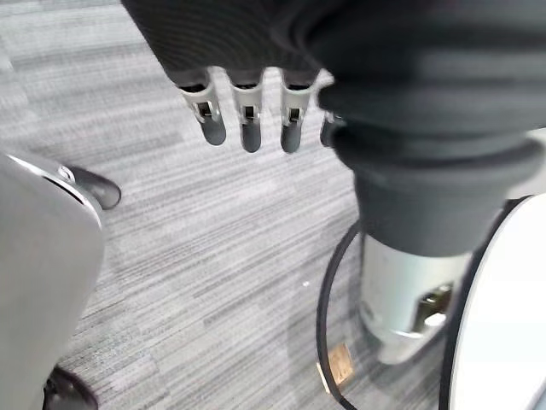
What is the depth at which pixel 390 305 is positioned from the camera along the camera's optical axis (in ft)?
0.284

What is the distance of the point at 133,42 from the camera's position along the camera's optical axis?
52.0 cm

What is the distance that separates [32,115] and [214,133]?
504mm

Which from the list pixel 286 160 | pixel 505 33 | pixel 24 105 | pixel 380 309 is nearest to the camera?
pixel 505 33

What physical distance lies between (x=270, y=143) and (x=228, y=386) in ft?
1.965

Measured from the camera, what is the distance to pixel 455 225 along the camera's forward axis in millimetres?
66

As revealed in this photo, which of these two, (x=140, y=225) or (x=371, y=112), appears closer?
(x=371, y=112)

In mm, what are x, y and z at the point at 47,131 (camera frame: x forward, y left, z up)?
(462, 417, 146)

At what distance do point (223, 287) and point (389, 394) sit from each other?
0.699m

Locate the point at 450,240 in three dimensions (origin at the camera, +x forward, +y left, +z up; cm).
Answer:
(6.9, -4.5, -0.7)

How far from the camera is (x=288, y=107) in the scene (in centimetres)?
15.7

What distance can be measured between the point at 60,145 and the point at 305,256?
0.581 metres

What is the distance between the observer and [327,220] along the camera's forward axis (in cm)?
74.3

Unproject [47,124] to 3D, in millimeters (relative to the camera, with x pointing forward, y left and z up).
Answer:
(462, 417, 159)

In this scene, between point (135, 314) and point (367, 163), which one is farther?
point (135, 314)

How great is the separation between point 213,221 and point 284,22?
563 millimetres

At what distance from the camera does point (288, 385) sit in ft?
2.279

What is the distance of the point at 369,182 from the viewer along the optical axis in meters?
0.068

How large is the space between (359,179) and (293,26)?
0.041 meters

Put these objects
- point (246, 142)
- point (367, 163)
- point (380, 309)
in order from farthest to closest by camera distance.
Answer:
point (246, 142)
point (380, 309)
point (367, 163)

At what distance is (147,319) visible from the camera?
541 millimetres

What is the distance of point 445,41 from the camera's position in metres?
0.043

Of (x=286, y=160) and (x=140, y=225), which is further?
(x=286, y=160)
